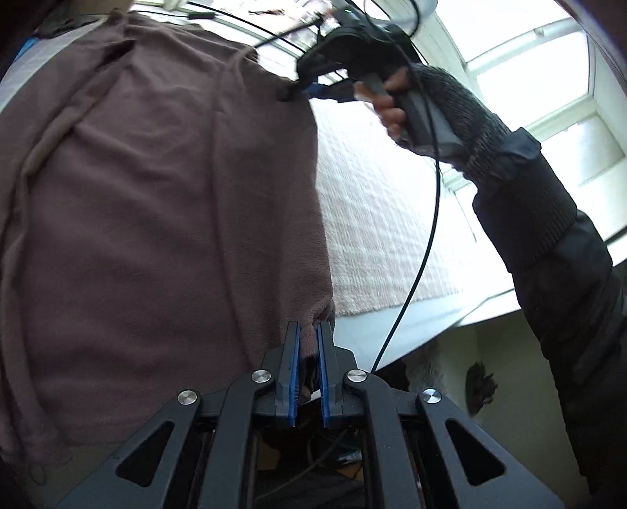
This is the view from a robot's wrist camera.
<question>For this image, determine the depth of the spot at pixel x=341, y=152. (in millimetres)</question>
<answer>~402 millimetres</answer>
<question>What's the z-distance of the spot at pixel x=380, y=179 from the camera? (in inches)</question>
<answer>~18.8 inches</answer>
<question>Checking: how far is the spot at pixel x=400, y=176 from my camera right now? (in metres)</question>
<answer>~0.588 metres</answer>
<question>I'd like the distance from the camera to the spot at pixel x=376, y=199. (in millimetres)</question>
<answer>~422 millimetres</answer>
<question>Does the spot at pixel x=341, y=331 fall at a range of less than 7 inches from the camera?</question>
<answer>No</answer>
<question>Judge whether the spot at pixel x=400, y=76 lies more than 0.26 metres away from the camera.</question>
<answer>No</answer>
